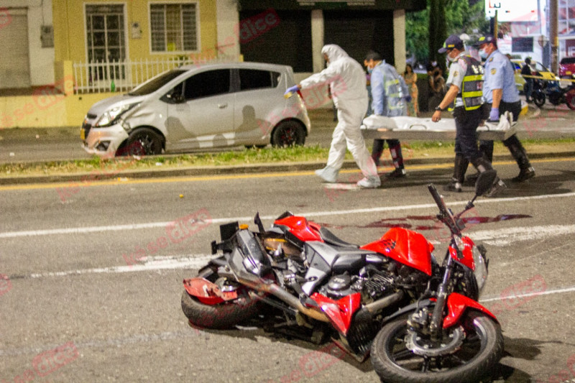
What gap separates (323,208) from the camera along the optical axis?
31.8 ft

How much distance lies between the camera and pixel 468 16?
5966 centimetres

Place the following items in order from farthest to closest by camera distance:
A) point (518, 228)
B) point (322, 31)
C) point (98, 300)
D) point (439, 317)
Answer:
point (322, 31)
point (518, 228)
point (98, 300)
point (439, 317)

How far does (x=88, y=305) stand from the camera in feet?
20.3

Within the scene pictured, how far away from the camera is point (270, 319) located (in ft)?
18.7

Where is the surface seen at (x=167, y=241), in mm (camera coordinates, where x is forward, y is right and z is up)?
(8133, -1160, -488)

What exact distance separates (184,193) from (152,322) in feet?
16.8

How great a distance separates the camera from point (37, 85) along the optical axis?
86.2 feet

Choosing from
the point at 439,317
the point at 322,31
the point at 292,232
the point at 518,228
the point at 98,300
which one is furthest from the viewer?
the point at 322,31

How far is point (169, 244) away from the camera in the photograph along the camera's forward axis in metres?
8.01

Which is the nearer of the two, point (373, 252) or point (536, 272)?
point (373, 252)

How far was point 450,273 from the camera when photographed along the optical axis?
15.0ft

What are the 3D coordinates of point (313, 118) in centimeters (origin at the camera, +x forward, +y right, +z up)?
(2514, 76, 220)

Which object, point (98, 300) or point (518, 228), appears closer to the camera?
point (98, 300)

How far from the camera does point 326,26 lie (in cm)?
2803

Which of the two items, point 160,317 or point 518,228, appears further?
point 518,228

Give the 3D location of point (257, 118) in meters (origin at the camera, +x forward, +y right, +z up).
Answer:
(14.85, -0.53, 1.30)

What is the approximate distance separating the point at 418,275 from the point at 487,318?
17.8 inches

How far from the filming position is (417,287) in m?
4.77

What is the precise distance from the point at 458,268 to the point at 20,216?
6256 millimetres

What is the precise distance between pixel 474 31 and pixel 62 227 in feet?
189

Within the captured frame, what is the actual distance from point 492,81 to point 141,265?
6.02 meters

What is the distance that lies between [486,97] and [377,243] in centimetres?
696
